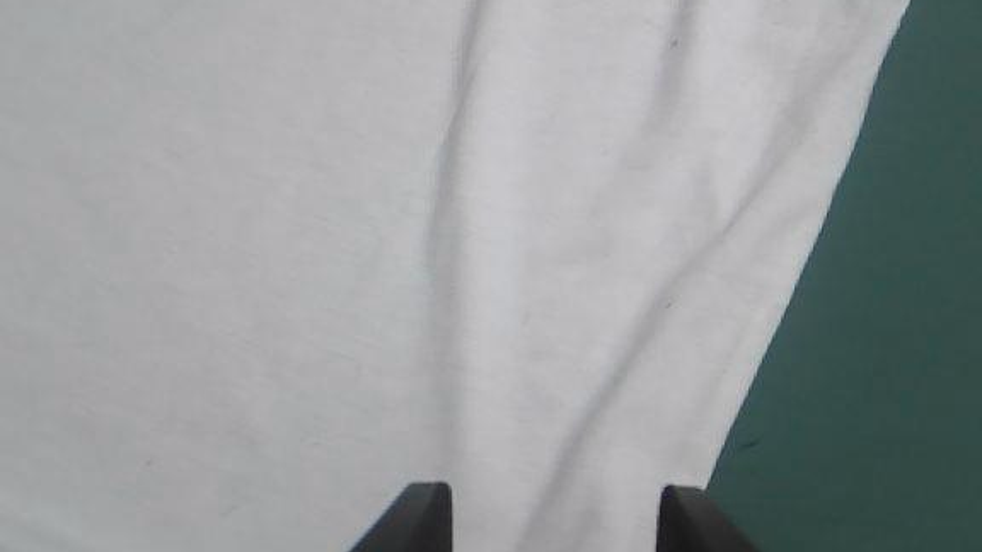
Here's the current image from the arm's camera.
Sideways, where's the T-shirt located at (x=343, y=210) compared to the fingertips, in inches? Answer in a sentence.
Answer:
I need to move sideways to line up with the T-shirt located at (x=343, y=210), and the move is 3.1 inches to the left.
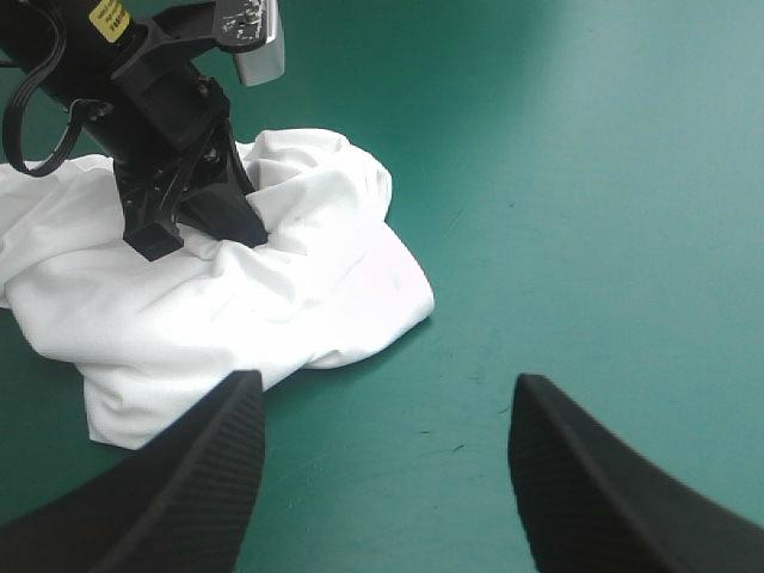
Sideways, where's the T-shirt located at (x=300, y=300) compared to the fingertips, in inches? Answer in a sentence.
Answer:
I need to move sideways to line up with the T-shirt located at (x=300, y=300), and the move is 1.9 inches to the left.
